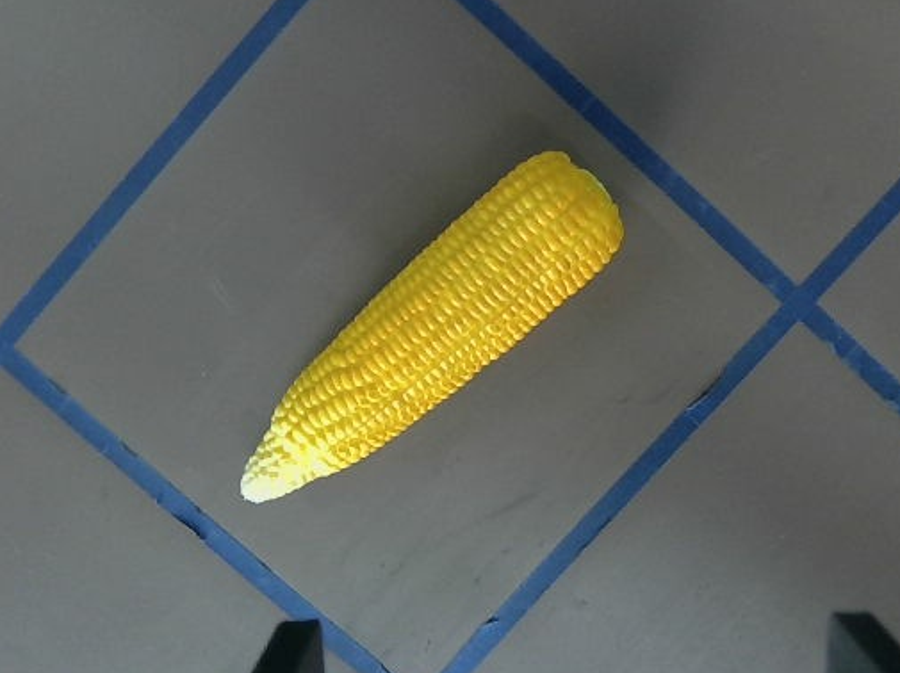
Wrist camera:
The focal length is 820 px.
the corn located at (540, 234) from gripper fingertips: 16.8 centimetres
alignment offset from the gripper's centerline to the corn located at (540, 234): 0.1 centimetres right, 8.1 centimetres up
